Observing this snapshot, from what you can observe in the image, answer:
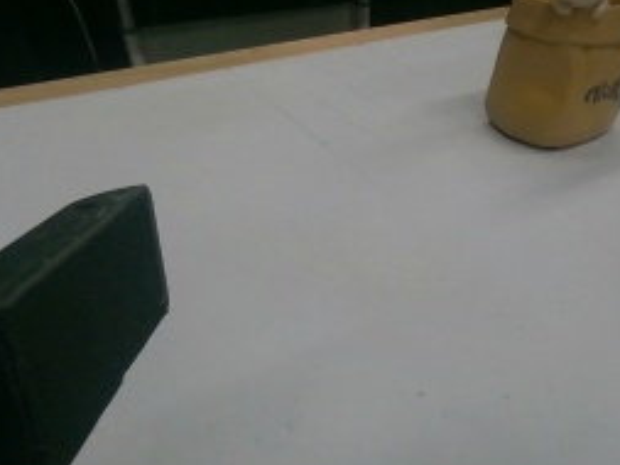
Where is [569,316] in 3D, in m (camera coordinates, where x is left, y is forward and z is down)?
(-0.098, 0.188, 0.032)

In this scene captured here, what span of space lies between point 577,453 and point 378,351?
0.230 ft

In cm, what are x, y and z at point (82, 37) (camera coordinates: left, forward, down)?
(60.9, 154.3, -52.8)

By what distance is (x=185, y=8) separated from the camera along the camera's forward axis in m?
1.656

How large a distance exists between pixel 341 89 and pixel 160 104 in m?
0.123

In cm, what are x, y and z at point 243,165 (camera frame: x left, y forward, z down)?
(3.5, 29.6, -3.6)

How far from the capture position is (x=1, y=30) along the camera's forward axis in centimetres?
145.1

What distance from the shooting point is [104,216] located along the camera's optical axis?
8.2 cm

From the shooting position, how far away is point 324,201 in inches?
10.35

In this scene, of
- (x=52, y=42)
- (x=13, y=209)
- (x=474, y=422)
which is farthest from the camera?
(x=52, y=42)

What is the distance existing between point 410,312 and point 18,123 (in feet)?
0.927

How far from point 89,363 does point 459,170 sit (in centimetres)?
24.0

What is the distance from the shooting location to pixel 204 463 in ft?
0.507

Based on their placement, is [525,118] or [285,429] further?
[525,118]

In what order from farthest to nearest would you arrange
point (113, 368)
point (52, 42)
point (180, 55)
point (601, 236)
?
point (180, 55)
point (52, 42)
point (601, 236)
point (113, 368)

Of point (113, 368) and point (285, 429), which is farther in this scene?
point (285, 429)

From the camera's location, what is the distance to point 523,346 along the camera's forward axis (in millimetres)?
179

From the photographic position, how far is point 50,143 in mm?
330

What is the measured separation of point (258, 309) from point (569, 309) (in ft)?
0.389

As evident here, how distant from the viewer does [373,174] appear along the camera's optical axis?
0.281 meters

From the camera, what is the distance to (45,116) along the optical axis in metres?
0.362

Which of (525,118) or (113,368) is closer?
(113,368)

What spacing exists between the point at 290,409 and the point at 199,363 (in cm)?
3.7
